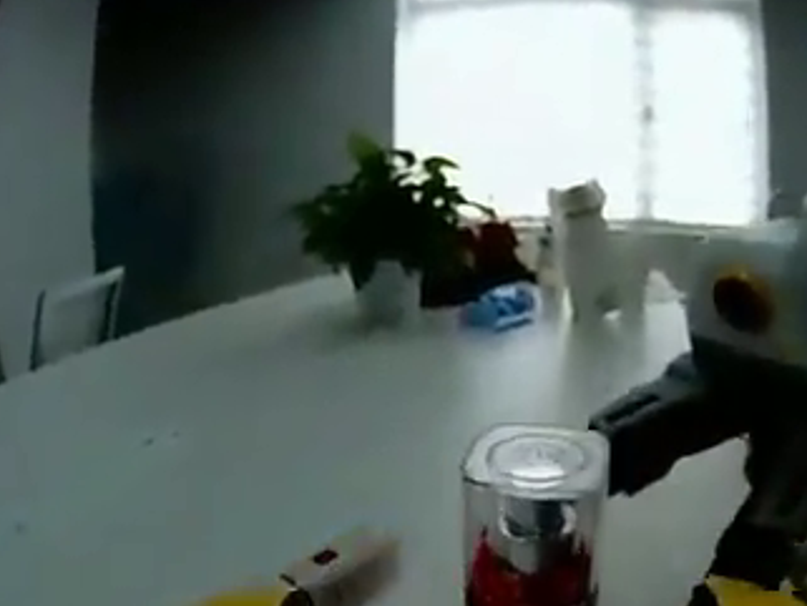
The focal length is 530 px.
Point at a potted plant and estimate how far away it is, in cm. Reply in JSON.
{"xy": [385, 225], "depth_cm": 97.1}
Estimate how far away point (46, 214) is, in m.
1.851
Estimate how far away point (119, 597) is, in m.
0.275
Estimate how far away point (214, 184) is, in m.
2.479
